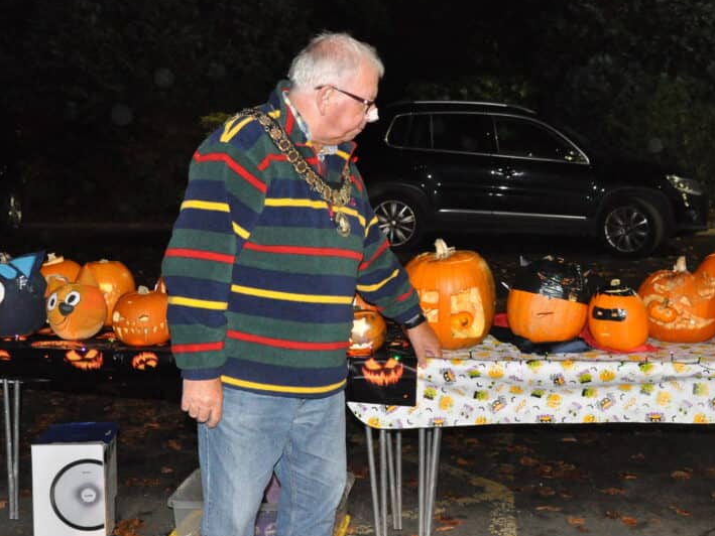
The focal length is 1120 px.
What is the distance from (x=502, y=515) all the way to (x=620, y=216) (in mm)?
9157

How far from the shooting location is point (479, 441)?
250 inches

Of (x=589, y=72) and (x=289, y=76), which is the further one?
(x=589, y=72)

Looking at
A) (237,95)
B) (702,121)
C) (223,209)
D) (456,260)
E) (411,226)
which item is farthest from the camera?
(237,95)

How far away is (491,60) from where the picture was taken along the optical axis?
72.0 ft

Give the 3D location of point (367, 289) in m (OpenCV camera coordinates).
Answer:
(0.04, 0.08, 3.90)

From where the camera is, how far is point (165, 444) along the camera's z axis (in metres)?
6.33

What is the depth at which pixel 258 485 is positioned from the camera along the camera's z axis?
11.3 ft

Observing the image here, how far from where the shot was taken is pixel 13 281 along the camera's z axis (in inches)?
168

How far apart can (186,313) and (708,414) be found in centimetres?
194

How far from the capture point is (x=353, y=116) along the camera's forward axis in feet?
10.9

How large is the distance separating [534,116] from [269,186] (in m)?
10.8

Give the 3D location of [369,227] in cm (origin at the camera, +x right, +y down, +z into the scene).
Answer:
(4, -14, 375)

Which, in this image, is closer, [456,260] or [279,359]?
[279,359]

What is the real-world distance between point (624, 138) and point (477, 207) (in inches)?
230

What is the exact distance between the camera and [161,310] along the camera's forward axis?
167 inches

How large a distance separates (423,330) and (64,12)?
1837 centimetres

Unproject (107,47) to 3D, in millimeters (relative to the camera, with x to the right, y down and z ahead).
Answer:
(-4523, -3990, 20762)

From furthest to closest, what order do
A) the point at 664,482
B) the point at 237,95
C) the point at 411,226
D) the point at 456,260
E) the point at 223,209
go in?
the point at 237,95
the point at 411,226
the point at 664,482
the point at 456,260
the point at 223,209

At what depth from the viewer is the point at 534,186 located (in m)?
13.6

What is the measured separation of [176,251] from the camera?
10.3ft

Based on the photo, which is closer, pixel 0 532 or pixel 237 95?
pixel 0 532

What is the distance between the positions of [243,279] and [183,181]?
1719 centimetres
